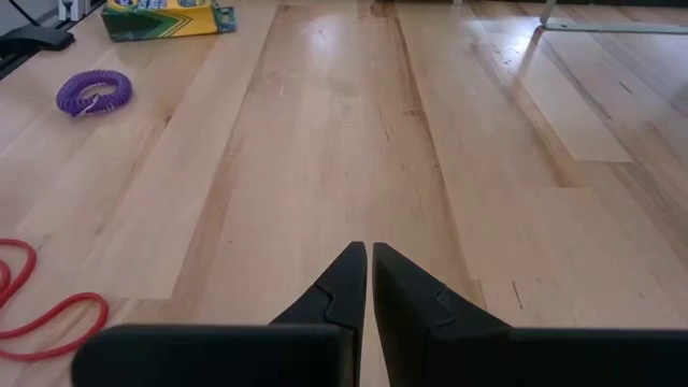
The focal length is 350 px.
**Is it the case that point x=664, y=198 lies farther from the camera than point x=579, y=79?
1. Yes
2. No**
2

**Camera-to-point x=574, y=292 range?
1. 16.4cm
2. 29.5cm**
1

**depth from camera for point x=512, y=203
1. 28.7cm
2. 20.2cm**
2

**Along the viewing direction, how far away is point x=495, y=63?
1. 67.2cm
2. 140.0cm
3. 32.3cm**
3

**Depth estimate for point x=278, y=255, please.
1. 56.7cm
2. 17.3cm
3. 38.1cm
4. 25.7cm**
2

